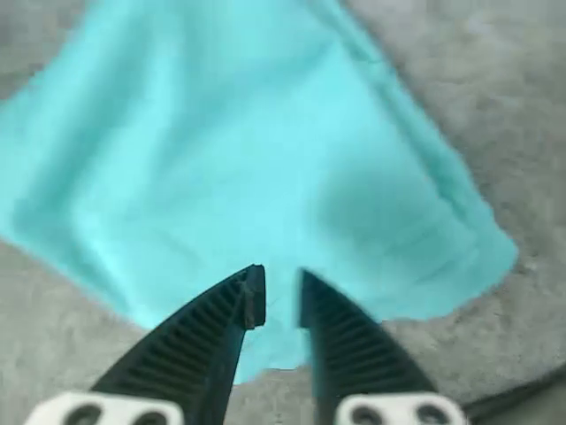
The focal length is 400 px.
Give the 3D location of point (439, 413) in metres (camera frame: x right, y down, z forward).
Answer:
(0.027, 0.036, 0.072)

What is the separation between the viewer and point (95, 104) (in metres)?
0.137

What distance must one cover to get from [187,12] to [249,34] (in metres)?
0.022

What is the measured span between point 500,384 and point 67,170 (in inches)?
9.37

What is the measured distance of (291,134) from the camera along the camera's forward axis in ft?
0.525

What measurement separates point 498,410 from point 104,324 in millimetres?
215

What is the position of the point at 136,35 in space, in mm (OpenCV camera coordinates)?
(-53, -60, 137)

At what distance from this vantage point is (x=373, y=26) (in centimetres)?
14.8

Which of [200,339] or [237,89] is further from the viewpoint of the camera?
[237,89]

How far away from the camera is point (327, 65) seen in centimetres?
15.0

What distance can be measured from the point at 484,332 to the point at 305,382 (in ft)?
0.321

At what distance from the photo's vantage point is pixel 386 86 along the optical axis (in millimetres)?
155

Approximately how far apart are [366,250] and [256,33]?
0.101 m

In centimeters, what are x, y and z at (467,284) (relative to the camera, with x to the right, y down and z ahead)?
(8.2, 3.4, 18.7)

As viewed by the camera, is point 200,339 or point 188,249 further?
point 188,249

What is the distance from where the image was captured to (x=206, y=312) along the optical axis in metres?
0.107

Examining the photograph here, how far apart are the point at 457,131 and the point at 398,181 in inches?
1.22

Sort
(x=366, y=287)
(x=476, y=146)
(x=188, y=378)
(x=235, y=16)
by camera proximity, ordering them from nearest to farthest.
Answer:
1. (x=188, y=378)
2. (x=235, y=16)
3. (x=476, y=146)
4. (x=366, y=287)

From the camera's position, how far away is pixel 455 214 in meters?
0.174

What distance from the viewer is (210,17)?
14.0cm

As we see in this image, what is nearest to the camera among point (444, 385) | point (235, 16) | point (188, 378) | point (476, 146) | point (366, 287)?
point (188, 378)

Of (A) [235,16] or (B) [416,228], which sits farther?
(B) [416,228]

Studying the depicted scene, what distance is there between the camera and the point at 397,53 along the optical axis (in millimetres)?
152
